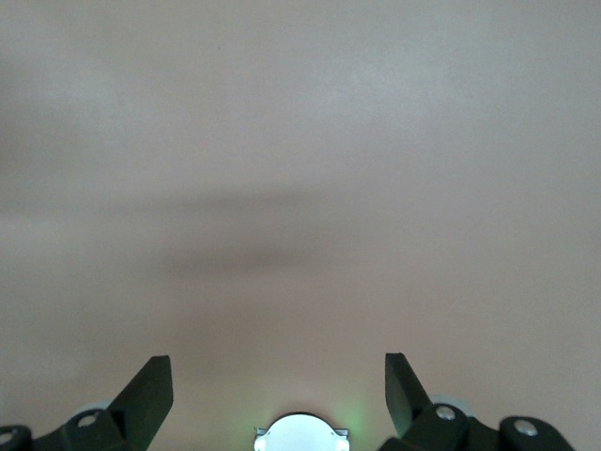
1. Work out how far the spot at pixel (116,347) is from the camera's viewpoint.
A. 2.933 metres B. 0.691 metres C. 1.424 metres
B
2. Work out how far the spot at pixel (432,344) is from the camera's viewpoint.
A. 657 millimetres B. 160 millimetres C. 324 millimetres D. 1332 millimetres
A
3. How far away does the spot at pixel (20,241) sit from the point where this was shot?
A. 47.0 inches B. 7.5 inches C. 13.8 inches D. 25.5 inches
D
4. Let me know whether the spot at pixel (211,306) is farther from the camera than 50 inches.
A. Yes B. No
B
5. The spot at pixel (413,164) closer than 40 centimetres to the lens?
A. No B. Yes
A
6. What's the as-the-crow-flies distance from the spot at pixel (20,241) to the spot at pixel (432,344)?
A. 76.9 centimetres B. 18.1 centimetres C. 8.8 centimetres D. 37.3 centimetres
A
